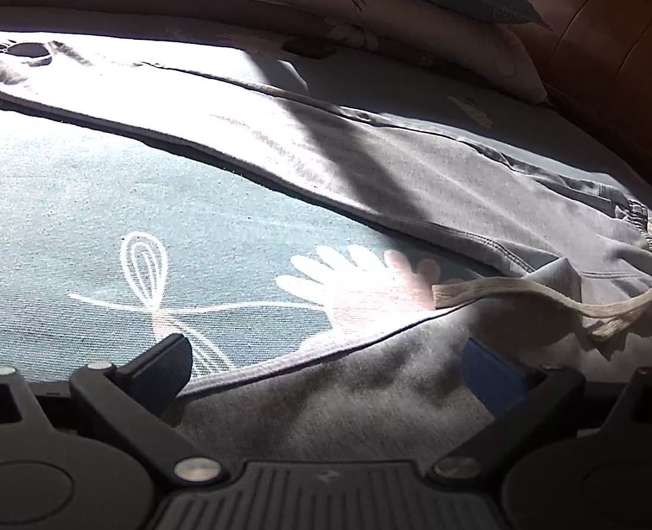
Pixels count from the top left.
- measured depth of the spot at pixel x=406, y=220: 34.6 cm
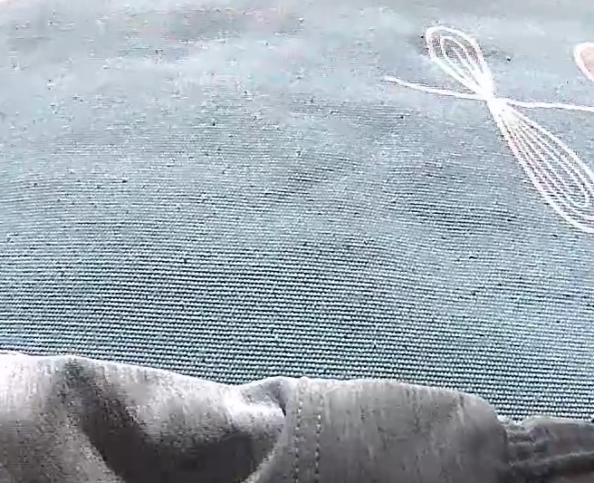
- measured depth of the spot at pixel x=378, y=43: 27.9 cm
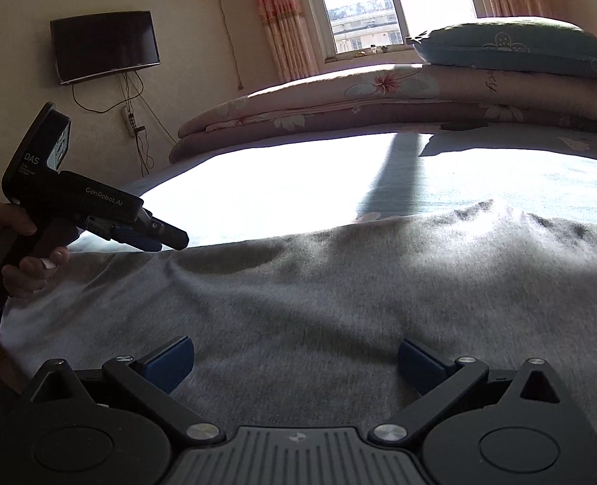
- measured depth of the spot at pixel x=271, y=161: 66.9 cm
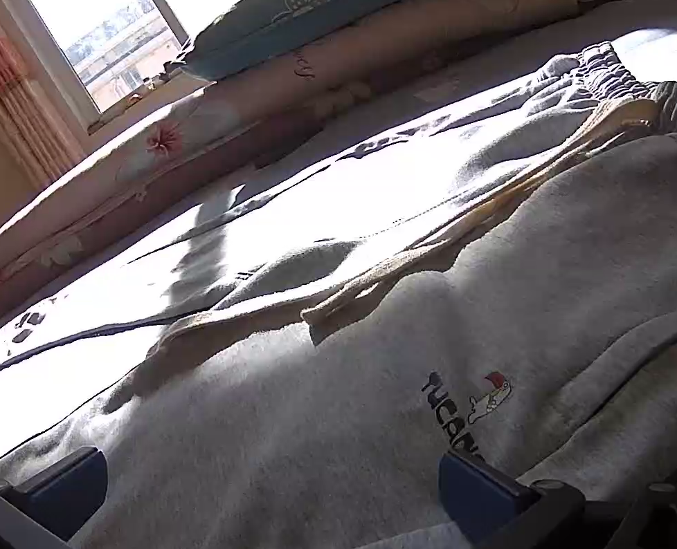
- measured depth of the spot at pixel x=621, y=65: 32.4 cm
